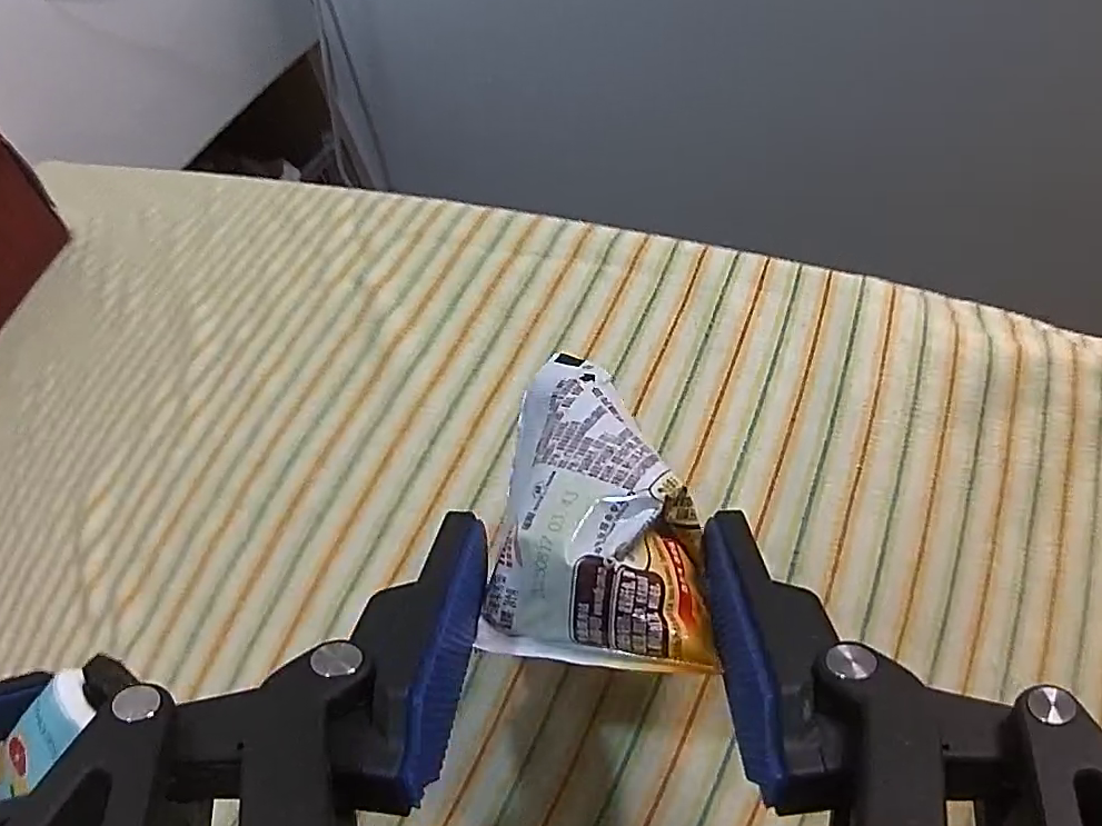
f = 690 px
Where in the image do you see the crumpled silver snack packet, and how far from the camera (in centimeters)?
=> (589, 527), 10.8 centimetres
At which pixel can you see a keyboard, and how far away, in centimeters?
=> Not in this picture.
